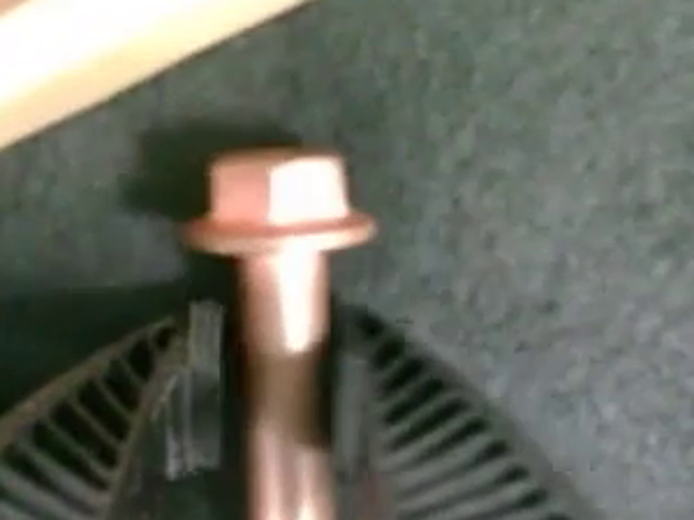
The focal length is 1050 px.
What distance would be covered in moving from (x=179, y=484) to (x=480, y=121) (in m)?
0.056

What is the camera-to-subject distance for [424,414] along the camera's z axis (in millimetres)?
101

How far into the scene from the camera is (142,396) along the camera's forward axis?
0.345 ft

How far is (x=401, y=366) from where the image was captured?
0.107m

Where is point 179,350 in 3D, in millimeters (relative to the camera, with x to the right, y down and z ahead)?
(-18, 10, 111)

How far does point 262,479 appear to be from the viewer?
11.6 centimetres

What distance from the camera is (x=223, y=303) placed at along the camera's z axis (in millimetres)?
122

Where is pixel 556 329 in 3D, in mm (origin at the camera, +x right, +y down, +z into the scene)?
(24, 8, 126)

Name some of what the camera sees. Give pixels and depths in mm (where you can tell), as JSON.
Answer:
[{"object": "cardboard box", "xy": [17, 3]}, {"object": "copper bolt", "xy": [278, 264], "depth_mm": 109}]

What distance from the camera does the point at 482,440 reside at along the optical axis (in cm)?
9.9

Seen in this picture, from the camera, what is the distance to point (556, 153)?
0.122m

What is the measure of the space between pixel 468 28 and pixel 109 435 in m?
0.059

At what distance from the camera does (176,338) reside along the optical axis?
0.373 feet
